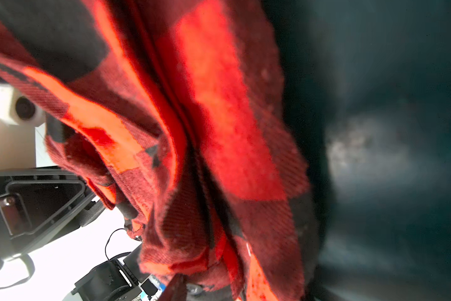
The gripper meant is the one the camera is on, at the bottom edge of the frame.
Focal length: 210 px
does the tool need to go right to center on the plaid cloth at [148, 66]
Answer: No.
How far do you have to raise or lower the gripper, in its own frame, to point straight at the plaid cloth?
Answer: Up: 8.5 centimeters.
